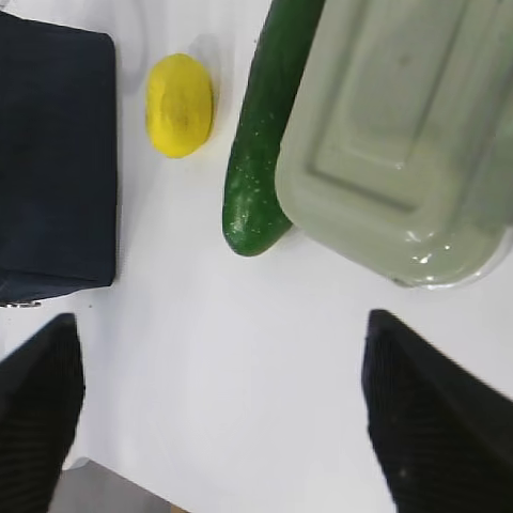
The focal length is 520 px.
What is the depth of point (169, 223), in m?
0.396
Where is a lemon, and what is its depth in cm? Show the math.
Pixel: (181, 84)
Edges: (180, 53), (180, 157)
Span in pixels = 157 - 53 = 104 px
Physical span ≈ 6.8 cm
Distance = focal length · physical span / span in pixels = 520 · 6.8 / 104 = 34.0 cm
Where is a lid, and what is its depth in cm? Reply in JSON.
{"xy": [418, 143], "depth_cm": 17.4}
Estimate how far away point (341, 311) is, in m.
0.266
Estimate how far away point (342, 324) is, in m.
0.265
